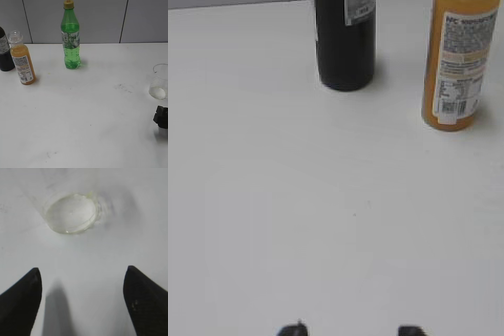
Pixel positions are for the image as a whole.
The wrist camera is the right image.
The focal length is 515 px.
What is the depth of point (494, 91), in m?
0.517
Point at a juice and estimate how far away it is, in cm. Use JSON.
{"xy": [462, 56], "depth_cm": 41.9}
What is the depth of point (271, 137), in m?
0.491
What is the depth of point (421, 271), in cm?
38.9
